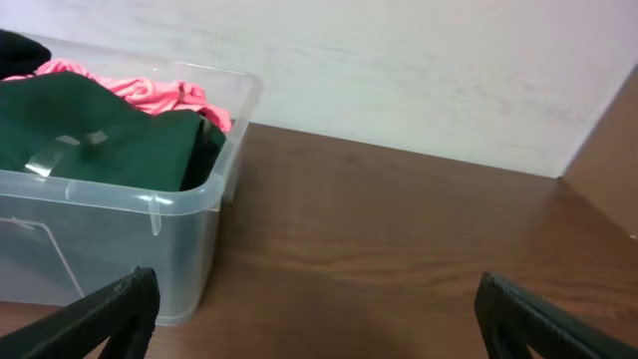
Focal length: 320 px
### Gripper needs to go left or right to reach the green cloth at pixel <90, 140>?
left

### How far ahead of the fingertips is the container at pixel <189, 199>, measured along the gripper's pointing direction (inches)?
around 3.3 inches

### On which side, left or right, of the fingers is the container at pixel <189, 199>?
left

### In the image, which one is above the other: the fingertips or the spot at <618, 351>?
the fingertips

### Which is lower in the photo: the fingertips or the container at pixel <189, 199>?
the fingertips

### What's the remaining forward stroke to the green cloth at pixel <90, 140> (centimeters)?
around 13.5 centimeters

